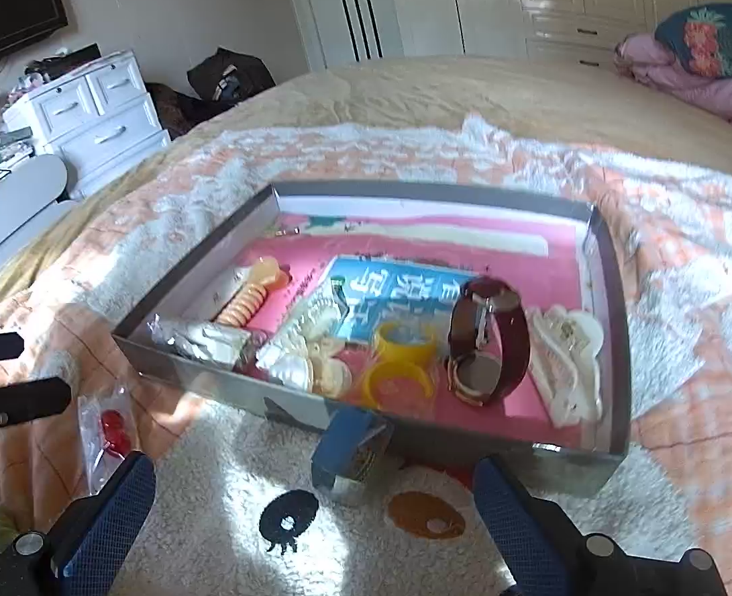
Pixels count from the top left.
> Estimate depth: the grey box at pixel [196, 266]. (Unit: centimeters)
It's roughly 31.1 centimetres from the lens.
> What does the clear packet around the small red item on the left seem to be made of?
It seems to be made of thin, clear plastic.
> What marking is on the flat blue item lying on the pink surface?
It has large white written characters printed on it.
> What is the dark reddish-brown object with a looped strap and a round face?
It is a wristwatch.
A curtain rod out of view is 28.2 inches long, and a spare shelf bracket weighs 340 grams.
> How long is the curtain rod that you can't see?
The curtain rod is 28.2 inches long.
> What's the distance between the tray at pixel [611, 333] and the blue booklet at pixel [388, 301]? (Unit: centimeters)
They're about 14.5 centimetres apart.
